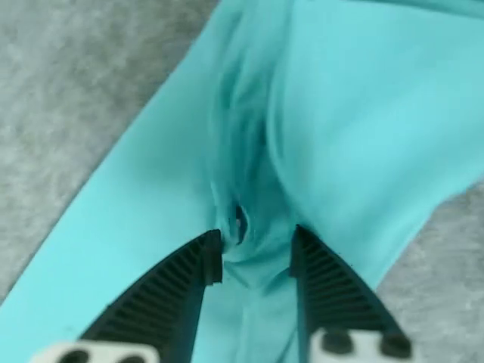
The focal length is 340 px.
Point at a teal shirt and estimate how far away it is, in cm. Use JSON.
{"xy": [364, 128], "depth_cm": 12.4}
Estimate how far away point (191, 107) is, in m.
0.142
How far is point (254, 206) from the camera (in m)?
0.139
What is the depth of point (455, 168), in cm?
12.3
